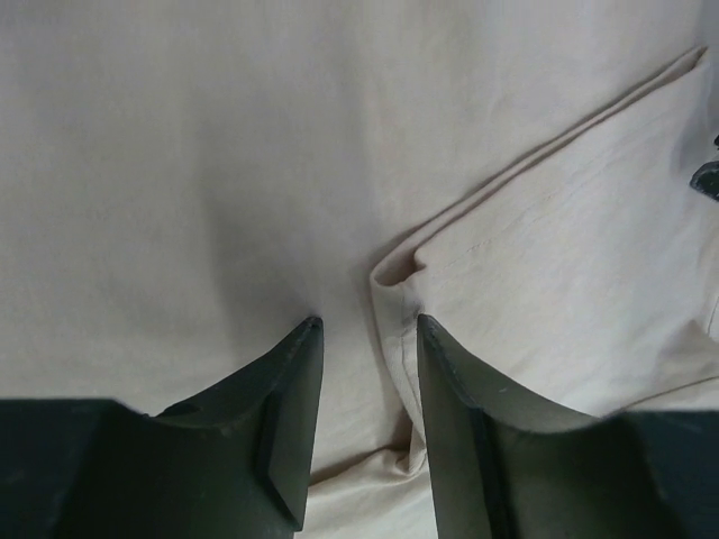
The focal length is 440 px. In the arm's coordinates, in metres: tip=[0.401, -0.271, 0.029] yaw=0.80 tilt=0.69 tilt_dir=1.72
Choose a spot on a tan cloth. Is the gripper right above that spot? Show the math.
Tan cloth: at (216, 162)
Going straight down, the gripper lands at: (359, 318)
Gap right in the picture ≈ -0.042 m
Gap up in the picture ≈ 0.056 m
Picture right, in the arm's axes = (cos(yaw), sin(yaw)) = (cos(0.80), sin(0.80)) = (0.697, 0.717)
Picture up, in the arm's axes = (-sin(yaw), cos(yaw)) = (-0.717, 0.697)
Move = gap right × picture right + gap up × picture up = -0.042 × (0.697, 0.717) + 0.056 × (-0.717, 0.697) = (-0.069, 0.009) m
New position = tip + move = (0.401, -0.271) + (-0.069, 0.009) = (0.332, -0.262) m
Length of the move = √((-0.069)² + 0.009²) = 0.070 m
Lined up (within 0.02 m)? 0.070 ≥ 0.02, so no
